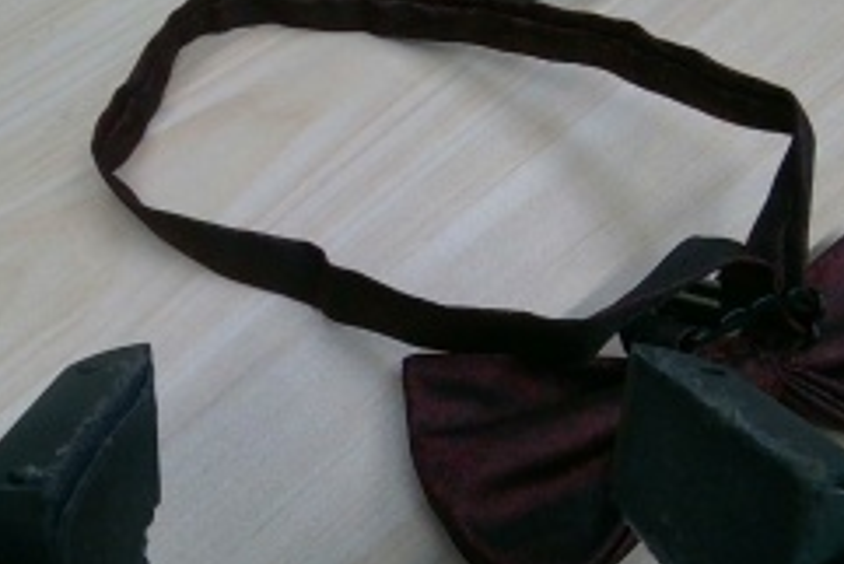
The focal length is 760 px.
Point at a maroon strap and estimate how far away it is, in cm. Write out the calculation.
Location: (278, 264)
Edge pixels: (99, 119), (806, 224)
Apparent size = √((806 − 99)² + (224 − 119)²) = 715 px
Physical size ≈ 15.7 cm
Distance = focal length × physical size / apparent size = 760 × 15.7 / 715 = 16.7 cm
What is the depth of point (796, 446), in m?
0.072
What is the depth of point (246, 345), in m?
0.170
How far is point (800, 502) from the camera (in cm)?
6.8
